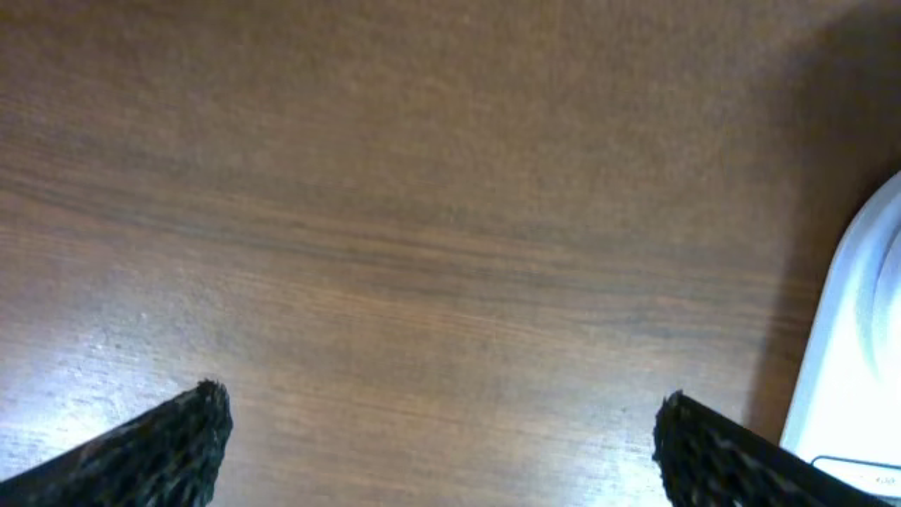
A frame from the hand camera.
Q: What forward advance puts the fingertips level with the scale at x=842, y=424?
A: ~3.4 inches
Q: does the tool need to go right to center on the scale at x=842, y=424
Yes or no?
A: yes
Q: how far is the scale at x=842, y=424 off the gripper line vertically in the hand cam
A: down 3.7 inches
